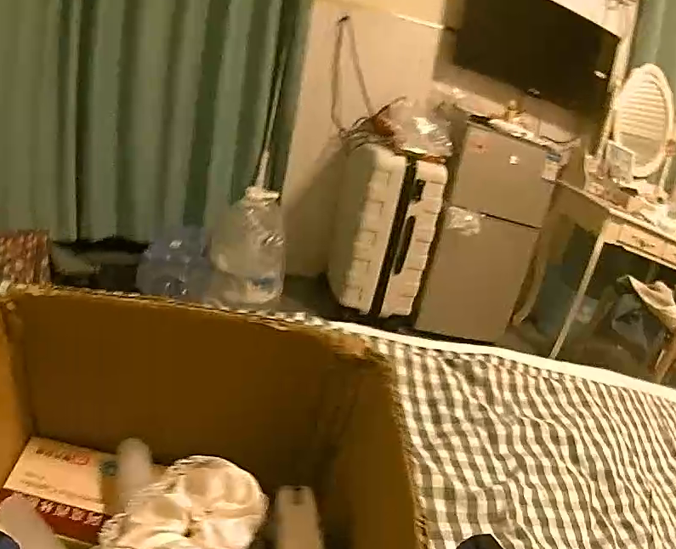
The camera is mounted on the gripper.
Of the point at (17,268) and the checked bed at pixel (597,478), the one nearer the lens is the checked bed at pixel (597,478).
The distance from the camera to the point at (427,202) comes out to 1.72 metres.
Going straight from the checked bed at pixel (597,478) to the point at (400,1) covers 1.85 metres.
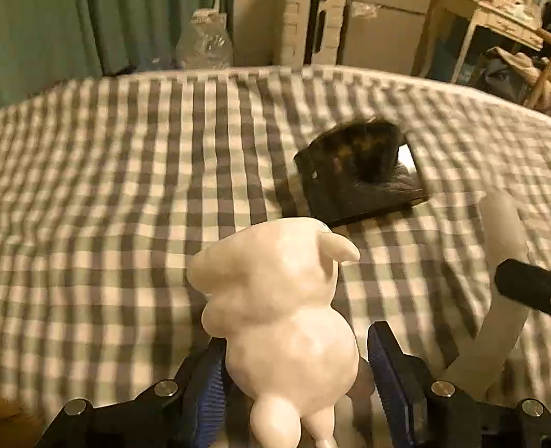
Of the bed at pixel (107,182) and the white suitcase at pixel (309,22), the one nearer the lens is the bed.
The distance from the camera to the small grey fridge at pixel (388,16) comes out to 1.18 metres.
Going straight from the bed at pixel (107,182) to the point at (326,156) covers 0.14 metres.
